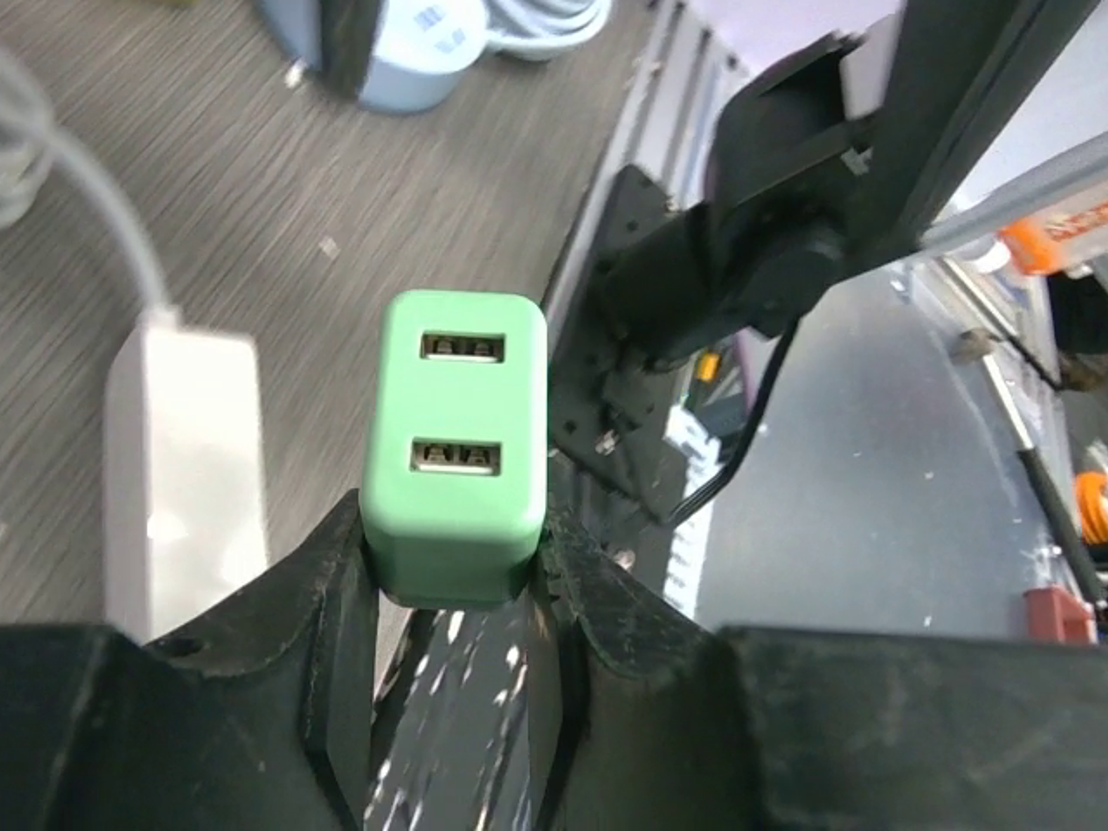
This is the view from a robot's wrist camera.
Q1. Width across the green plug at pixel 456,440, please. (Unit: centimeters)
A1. That'd be about 2.4 cm.

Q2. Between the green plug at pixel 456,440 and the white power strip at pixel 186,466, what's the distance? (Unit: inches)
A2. My estimate is 4.6 in.

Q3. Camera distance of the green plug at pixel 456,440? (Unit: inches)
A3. Roughly 4.1 in from the viewpoint.

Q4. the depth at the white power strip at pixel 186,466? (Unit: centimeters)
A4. It's about 19.5 cm away.

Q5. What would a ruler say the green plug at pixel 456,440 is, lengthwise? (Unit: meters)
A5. It comes to about 0.049 m.

